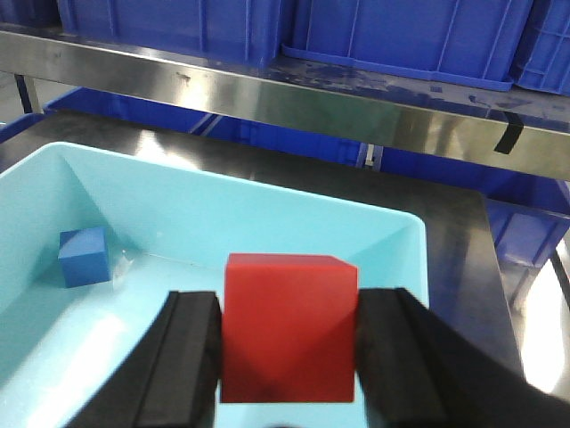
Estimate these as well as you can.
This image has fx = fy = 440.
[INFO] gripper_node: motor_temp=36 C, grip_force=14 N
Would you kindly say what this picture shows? It shows a dark gripper at a red block above a light-blue bin, with a small blue block also inside the bin.
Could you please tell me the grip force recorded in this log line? The recorded grip force is 14 N.
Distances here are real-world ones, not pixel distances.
distance the point at (195,160) and the point at (532,83) Best guess: 50.2 cm.
Which is more close to camera, the red cube at (289,322) or the teal bin at (250,218)? the red cube
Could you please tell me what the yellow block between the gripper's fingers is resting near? The block there is red, not yellow.
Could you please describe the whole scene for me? A dark two-fingered gripper reaches in from the bottom edge, with a red block between its fingers. Below it is a light-blue bin that also holds a small blue block. Behind the bin are a dark surface, a shiny metal bar and some deep-blue containers.
How far from the camera would you say the light-blue bin at (419,234) is? The depth is 32.7 cm.
